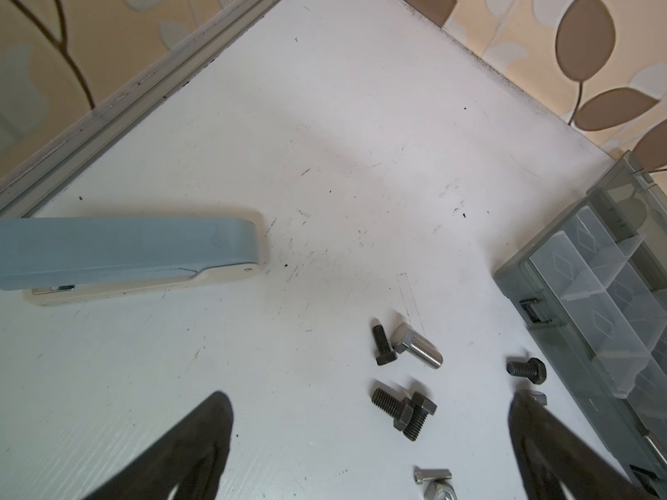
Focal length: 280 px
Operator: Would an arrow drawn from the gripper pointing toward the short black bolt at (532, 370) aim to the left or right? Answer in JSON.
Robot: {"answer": "right"}
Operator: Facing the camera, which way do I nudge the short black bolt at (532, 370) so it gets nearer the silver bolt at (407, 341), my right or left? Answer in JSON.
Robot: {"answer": "right"}
